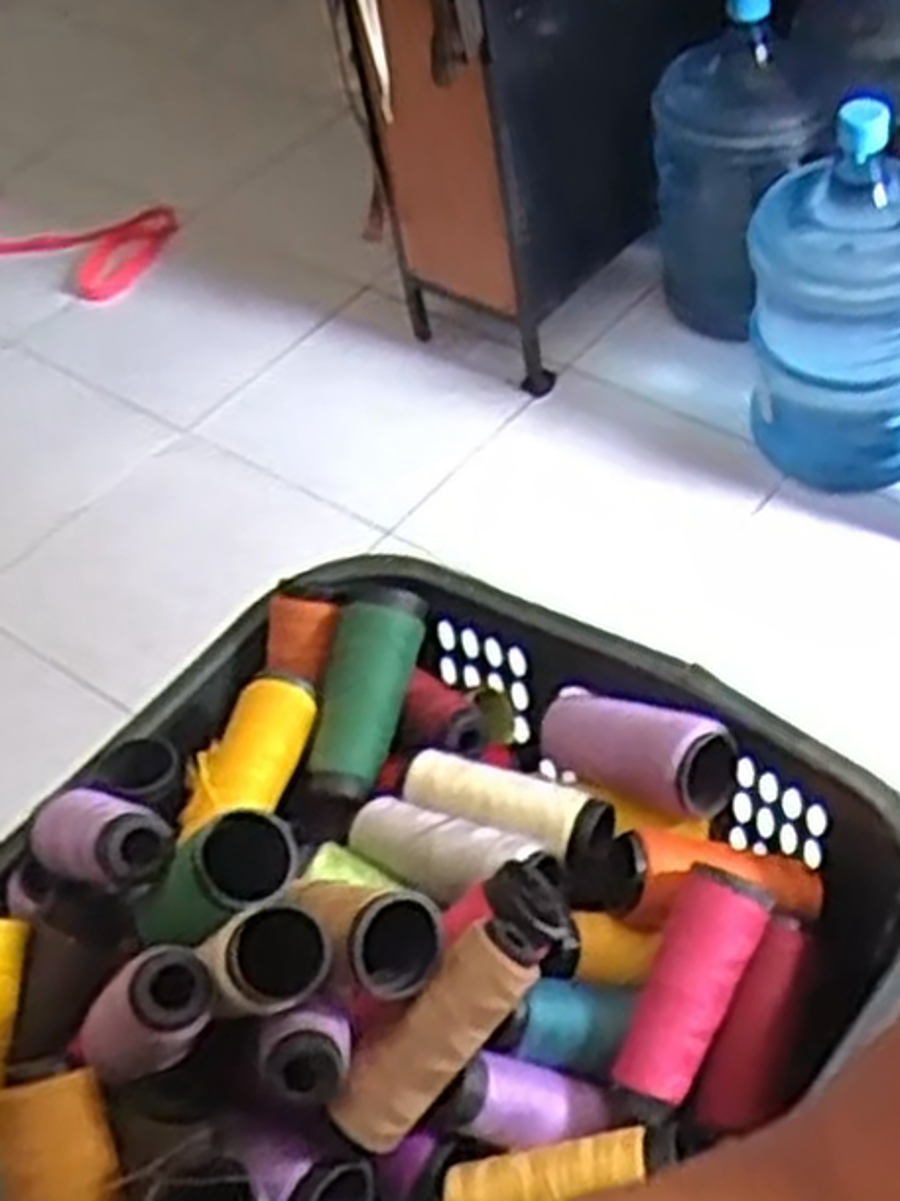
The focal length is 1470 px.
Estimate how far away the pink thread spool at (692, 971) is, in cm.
69.7
